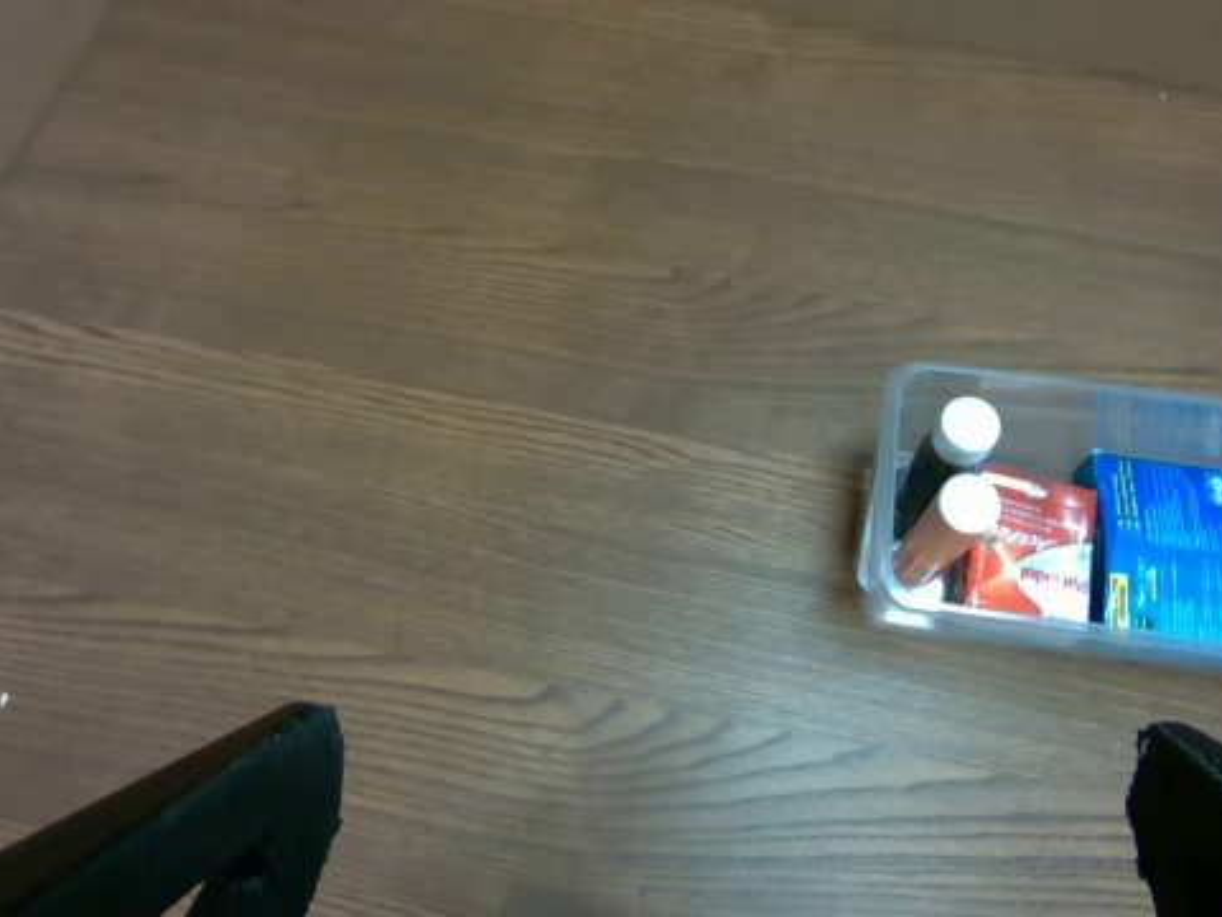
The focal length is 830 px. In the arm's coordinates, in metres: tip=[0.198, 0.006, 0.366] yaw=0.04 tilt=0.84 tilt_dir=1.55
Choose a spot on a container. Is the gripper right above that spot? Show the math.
Container: pixel (887, 574)
Going straight down, the gripper lands at: (683, 783)
Error right in the picture ≈ 0.092 m
Error up in the picture ≈ 0.091 m
Picture right, in the arm's axes = (cos(yaw), sin(yaw)) = (cos(0.04), sin(0.04)) = (0.999, 0.040)
Picture up, in the arm's axes = (-sin(yaw), cos(yaw)) = (-0.040, 0.999)
Move = error right × picture right + error up × picture up = 0.092 × (0.999, 0.040) + 0.091 × (-0.040, 0.999) = (0.088, 0.095) m
New position = tip + move = (0.198, 0.006) + (0.088, 0.095) = (0.286, 0.101) m
Length of the move = √(0.088² + 0.095²) = 0.129 m
Lined up (within 0.02 m)? 0.129 ≥ 0.02, so no
